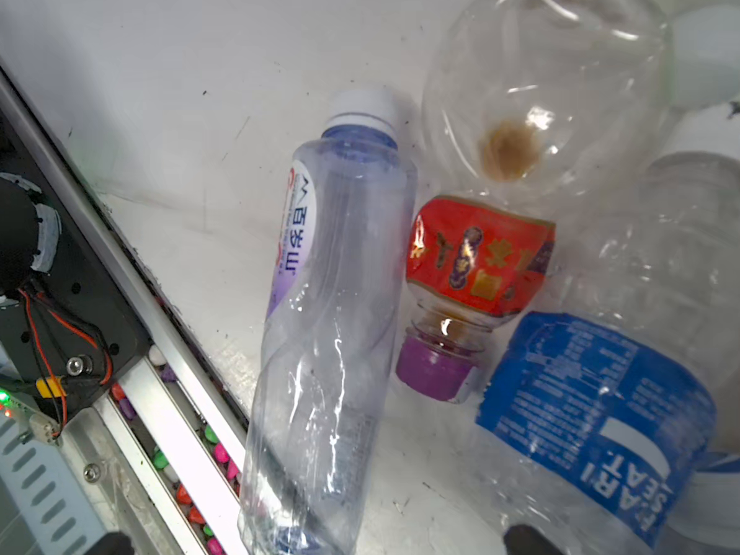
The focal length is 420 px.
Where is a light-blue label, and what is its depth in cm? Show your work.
Pixel: (596, 407)
Edges: (562, 476), (636, 342)
Size in pixels = √((636 − 562)² + (476 − 342)²) = 153 px
Real size ≈ 4.5 cm
Depth = focal length × real size / size in pixels = 420 × 4.5 / 153 = 12.4 cm
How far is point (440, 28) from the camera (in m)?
0.21
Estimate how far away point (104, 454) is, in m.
0.23
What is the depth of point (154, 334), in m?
0.23
